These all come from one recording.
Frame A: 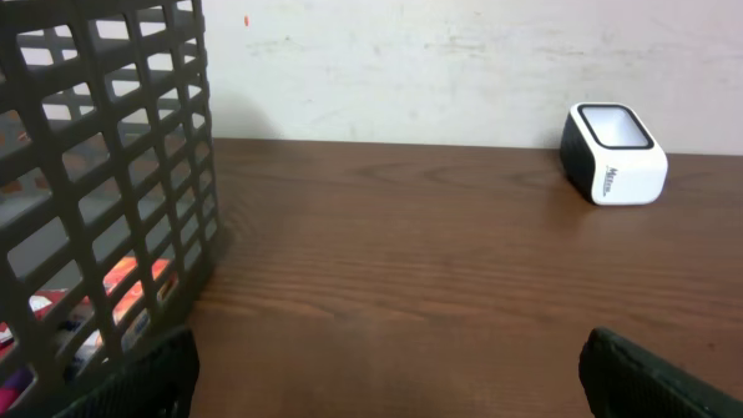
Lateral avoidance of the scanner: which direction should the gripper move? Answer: left
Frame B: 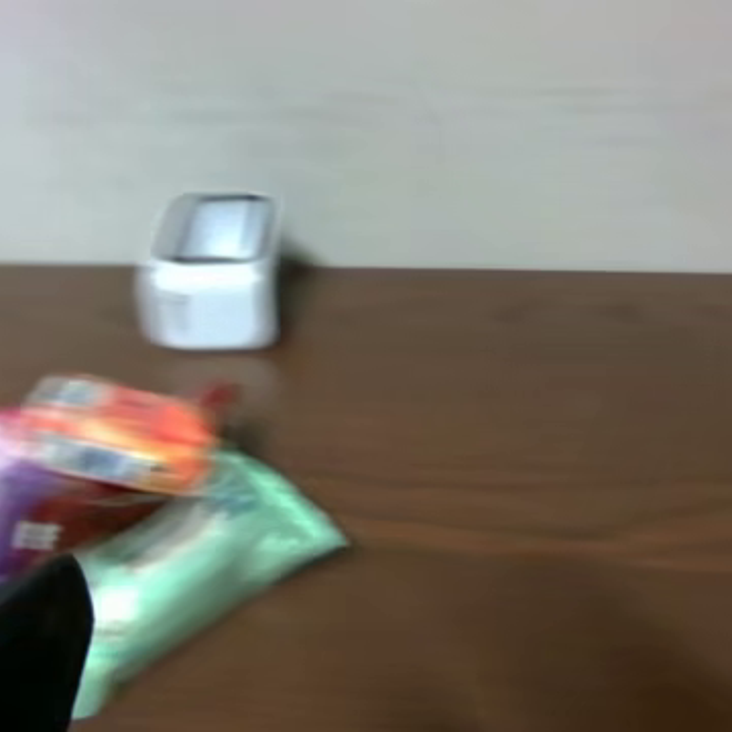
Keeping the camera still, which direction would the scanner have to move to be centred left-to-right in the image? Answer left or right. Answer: right
